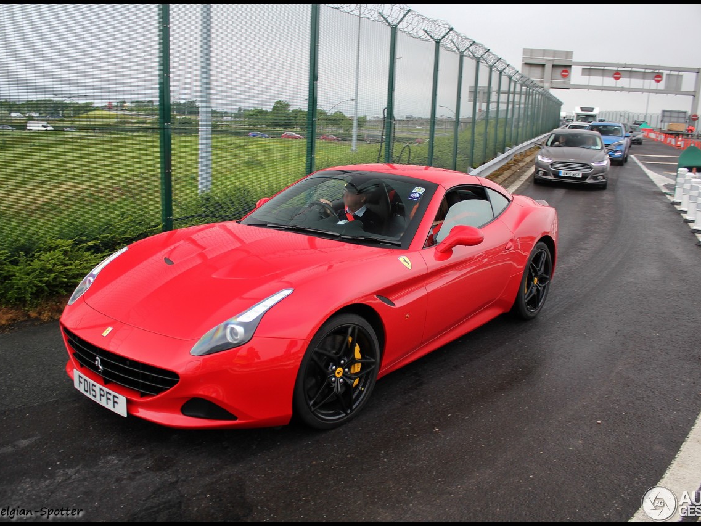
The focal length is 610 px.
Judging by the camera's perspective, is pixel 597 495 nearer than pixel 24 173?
Yes

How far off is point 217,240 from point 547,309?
3429 millimetres

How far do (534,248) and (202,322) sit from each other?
11.4ft

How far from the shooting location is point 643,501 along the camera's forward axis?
120 inches

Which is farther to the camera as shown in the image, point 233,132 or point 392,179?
point 233,132

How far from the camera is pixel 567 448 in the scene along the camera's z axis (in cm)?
348

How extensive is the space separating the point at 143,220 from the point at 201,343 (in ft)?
12.1

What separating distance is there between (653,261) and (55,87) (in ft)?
24.6

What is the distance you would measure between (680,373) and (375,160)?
21.3 feet

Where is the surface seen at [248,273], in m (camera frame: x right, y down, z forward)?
(-0.59, 0.06, 3.55)

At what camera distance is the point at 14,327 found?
15.9 ft

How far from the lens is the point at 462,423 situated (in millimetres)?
3694

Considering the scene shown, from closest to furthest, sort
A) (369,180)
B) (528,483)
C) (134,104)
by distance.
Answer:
(528,483)
(369,180)
(134,104)

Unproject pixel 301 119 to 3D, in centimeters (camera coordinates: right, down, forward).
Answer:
(-65, -191, 821)

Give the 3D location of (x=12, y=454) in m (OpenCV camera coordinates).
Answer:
(-1.72, 0.97, 3.08)

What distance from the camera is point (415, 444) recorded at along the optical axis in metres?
3.42

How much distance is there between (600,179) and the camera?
52.3 ft

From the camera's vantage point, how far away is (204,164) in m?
6.92

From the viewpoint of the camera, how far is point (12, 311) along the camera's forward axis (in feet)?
16.3

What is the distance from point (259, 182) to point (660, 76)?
86554 millimetres

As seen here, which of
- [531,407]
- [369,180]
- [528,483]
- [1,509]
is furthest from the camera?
[369,180]

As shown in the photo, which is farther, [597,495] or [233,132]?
[233,132]

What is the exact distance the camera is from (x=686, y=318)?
5982 millimetres
